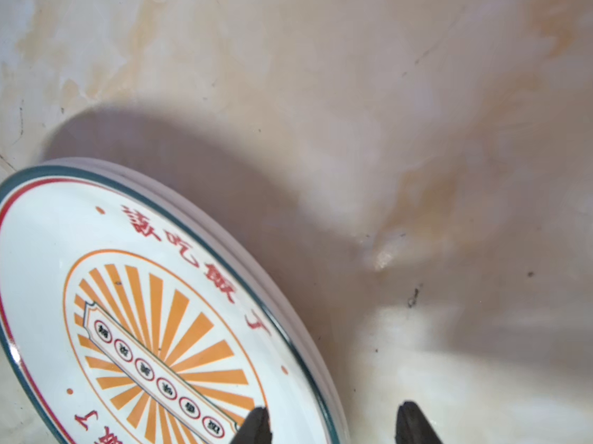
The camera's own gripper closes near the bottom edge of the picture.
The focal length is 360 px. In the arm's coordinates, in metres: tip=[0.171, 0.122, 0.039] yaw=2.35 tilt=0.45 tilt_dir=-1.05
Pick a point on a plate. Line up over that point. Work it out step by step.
Plate: pixel (154, 336)
Spot straight below the gripper: (367, 352)
Offset right in the image ≈ -0.087 m
Offset up in the image ≈ -0.011 m, ignoring height (the point only appears above the landing spot because of the viewpoint)
Image right, in the arm's axes = (cos(yaw), sin(yaw)) = (cos(2.35), sin(2.35)) = (-0.703, 0.711)
Image up, in the arm's axes = (-sin(yaw), cos(yaw)) = (-0.711, -0.703)
Move = offset right × image right + offset up × image up = -0.087 × (-0.703, 0.711) + (-0.011) × (-0.711, -0.703) = (0.069, -0.054) m
Target = tip + move = (0.171, 0.122) + (0.069, -0.054) = (0.240, 0.068) m
Length of the move = √(0.069² + (-0.054)²) = 0.088 m
Lined up before moving (within 0.02 m)? 0.088 ≥ 0.02, so no
